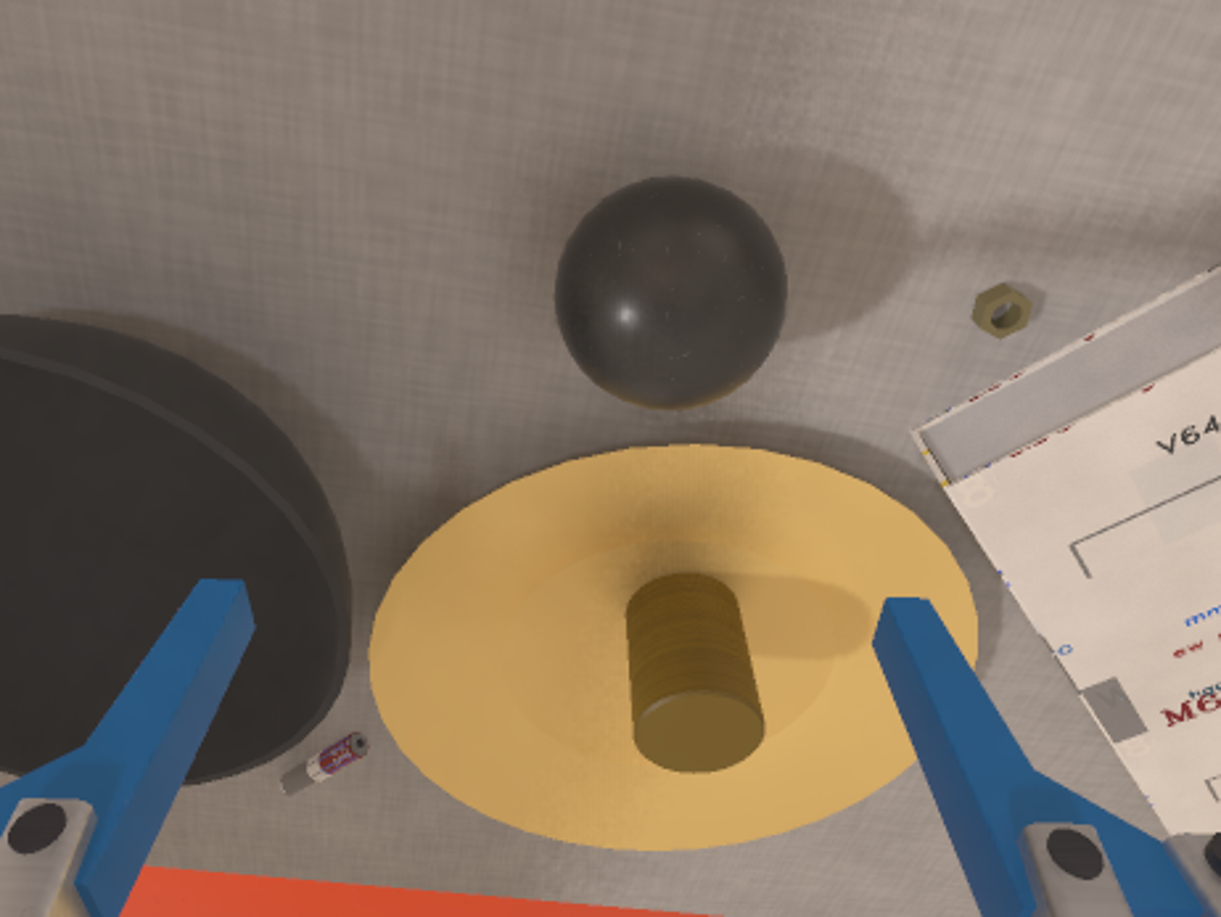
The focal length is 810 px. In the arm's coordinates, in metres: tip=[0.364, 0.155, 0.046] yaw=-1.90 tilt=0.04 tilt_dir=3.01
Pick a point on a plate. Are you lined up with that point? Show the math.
Plate: at (551, 656)
Spot straight below the gripper: (570, 309)
Offset right in the image ≈ -0.003 m
Offset up in the image ≈ -0.164 m
Image right, in the arm's axes = (cos(yaw), sin(yaw)) = (cos(-1.90), sin(-1.90)) = (-0.323, -0.946)
Image up, in the arm's axes = (-sin(yaw), cos(yaw)) = (0.946, -0.323)
Move = offset right × image right + offset up × image up = -0.003 × (-0.323, -0.946) + (-0.164) × (0.946, -0.323) = (-0.154, 0.056) m
Goal = tip + move = (0.364, 0.155) + (-0.154, 0.056) = (0.210, 0.211) m
Length of the move = √((-0.154)² + 0.056²) = 0.164 m
Lined up (within 0.02 m)? 0.164 ≥ 0.02, so no
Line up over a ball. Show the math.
Ball: at (669, 294)
Spot straight below the gripper: (570, 309)
Offset right in the image ≈ 0.021 m
Offset up in the image ≈ 0.010 m
Image right, in the arm's axes = (cos(yaw), sin(yaw)) = (cos(-1.90), sin(-1.90)) = (-0.323, -0.946)
Image up, in the arm's axes = (-sin(yaw), cos(yaw)) = (0.946, -0.323)
Move = offset right × image right + offset up × image up = 0.021 × (-0.323, -0.946) + 0.010 × (0.946, -0.323) = (0.003, -0.023) m
Goal = tip + move = (0.364, 0.155) + (0.003, -0.023) = (0.367, 0.132) m
Length of the move = √(0.003² + (-0.023)²) = 0.023 m
Already lined up (within 0.02 m)? 0.023 ≥ 0.02, so no
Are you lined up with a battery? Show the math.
Battery: at (323, 765)
Spot straight below the gripper: (570, 309)
Offset right in the image ≈ -0.096 m
Offset up in the image ≈ -0.227 m
Image right, in the arm's axes = (cos(yaw), sin(yaw)) = (cos(-1.90), sin(-1.90)) = (-0.323, -0.946)
Image up, in the arm's axes = (-sin(yaw), cos(yaw)) = (0.946, -0.323)
Move = offset right × image right + offset up × image up = -0.096 × (-0.323, -0.946) + (-0.227) × (0.946, -0.323) = (-0.184, 0.164) m
Goal = tip + move = (0.364, 0.155) + (-0.184, 0.164) = (0.180, 0.319) m
Length of the move = √((-0.184)² + 0.164²) = 0.246 m
Lined up (within 0.02 m)? 0.246 ≥ 0.02, so no
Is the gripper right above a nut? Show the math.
Nut: at (1010, 318)
Spot straight below the gripper: (570, 309)
Offset right in the image ≈ 0.126 m
Offset up in the image ≈ -0.017 m
Image right, in the arm's axes = (cos(yaw), sin(yaw)) = (cos(-1.90), sin(-1.90)) = (-0.323, -0.946)
Image up, in the arm's axes = (-sin(yaw), cos(yaw)) = (0.946, -0.323)
Move = offset right × image right + offset up × image up = 0.126 × (-0.323, -0.946) + (-0.017) × (0.946, -0.323) = (-0.057, -0.114) m
Goal = tip + move = (0.364, 0.155) + (-0.057, -0.114) = (0.307, 0.041) m
Length of the move = √((-0.057)² + (-0.114)²) = 0.127 m
Lined up (within 0.02 m)? 0.127 ≥ 0.02, so no
